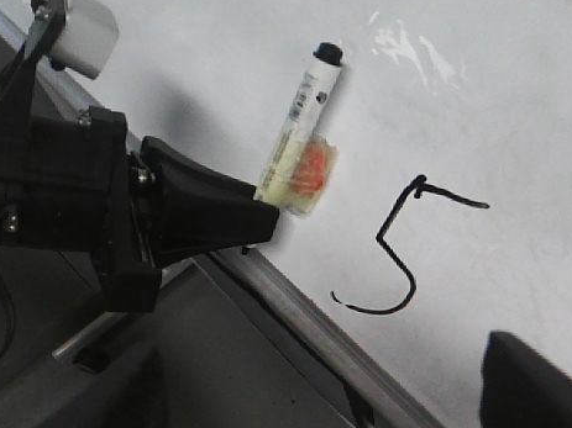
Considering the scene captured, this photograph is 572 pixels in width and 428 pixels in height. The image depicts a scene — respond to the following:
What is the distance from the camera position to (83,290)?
4.265 feet

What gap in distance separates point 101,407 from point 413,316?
234mm

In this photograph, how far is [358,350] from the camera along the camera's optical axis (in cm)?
32.7

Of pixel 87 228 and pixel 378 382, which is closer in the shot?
pixel 87 228

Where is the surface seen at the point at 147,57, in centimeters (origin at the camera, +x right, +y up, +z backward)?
(-9.7, 11.0, -43.6)

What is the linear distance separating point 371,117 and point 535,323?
12.8 cm

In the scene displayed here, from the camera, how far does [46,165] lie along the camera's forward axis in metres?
0.268

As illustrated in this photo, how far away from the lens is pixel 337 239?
13.02 inches

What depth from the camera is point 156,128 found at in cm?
43.5

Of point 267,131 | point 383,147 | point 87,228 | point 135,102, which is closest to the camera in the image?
point 87,228

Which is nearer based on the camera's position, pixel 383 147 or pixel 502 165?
pixel 502 165

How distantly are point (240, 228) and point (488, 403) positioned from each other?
0.735ft

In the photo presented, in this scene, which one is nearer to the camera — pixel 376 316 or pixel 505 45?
pixel 505 45

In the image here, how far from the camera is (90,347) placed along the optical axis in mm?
1368

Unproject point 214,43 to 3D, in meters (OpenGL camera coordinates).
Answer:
(-0.045, 0.107, -0.386)

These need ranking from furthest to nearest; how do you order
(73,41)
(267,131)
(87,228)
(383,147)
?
(267,131) → (383,147) → (87,228) → (73,41)

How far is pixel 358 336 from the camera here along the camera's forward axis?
326mm

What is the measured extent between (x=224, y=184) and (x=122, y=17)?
0.657 ft

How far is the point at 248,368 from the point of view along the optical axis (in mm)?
1292

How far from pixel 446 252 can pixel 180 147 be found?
0.208 meters

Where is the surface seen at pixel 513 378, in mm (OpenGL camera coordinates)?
(36, -26, -94)

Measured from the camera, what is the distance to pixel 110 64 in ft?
1.540

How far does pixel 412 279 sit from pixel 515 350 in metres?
0.202
